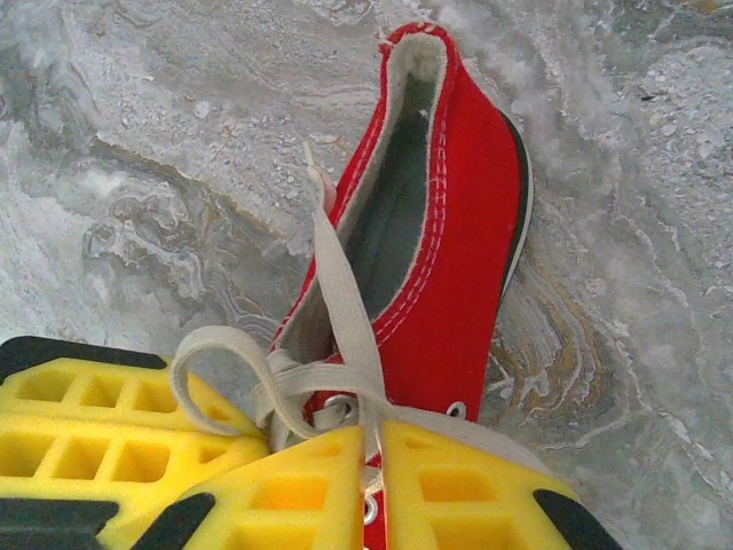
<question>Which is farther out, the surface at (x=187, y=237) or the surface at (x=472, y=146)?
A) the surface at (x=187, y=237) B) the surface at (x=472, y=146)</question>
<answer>A</answer>
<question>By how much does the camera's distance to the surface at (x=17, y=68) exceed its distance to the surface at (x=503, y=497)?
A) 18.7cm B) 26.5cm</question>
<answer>B</answer>
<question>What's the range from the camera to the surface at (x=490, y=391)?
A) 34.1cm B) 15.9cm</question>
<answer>B</answer>
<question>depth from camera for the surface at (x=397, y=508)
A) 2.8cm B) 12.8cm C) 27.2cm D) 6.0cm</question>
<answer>D</answer>
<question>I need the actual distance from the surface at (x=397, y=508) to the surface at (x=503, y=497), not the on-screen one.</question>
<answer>1.5cm</answer>
